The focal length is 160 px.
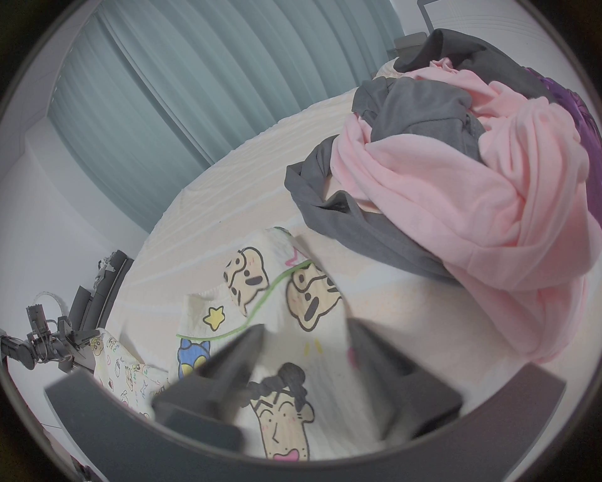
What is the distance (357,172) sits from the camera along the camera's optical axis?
0.109 m

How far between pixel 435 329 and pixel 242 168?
19.61 inches

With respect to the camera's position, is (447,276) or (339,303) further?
(339,303)

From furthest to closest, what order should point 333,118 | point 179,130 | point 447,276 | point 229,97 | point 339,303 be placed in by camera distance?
point 179,130, point 229,97, point 333,118, point 339,303, point 447,276

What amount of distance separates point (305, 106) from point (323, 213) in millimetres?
1199

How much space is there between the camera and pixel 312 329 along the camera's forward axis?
0.092 meters

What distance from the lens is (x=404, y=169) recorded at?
0.079 m

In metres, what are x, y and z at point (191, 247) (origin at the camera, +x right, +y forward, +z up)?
(-0.198, 0.261, -0.011)

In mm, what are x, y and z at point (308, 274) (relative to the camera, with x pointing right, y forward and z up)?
(5, 102, -21)

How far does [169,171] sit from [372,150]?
1.754 meters

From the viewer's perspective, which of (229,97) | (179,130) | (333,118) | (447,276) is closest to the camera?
(447,276)

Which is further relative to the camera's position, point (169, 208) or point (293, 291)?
point (169, 208)

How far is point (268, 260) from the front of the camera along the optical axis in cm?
10.0

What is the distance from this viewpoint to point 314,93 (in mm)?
853

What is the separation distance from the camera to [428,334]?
0.063 m

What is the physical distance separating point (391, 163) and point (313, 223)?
7.7cm

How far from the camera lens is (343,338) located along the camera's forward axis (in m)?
0.082

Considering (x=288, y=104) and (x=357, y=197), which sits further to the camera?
(x=288, y=104)

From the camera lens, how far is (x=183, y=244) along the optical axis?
29.3cm

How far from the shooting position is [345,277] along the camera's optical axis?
0.105m

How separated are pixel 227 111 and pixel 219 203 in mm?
1064

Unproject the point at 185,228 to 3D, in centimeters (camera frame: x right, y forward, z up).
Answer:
(-29.1, 35.8, 3.1)
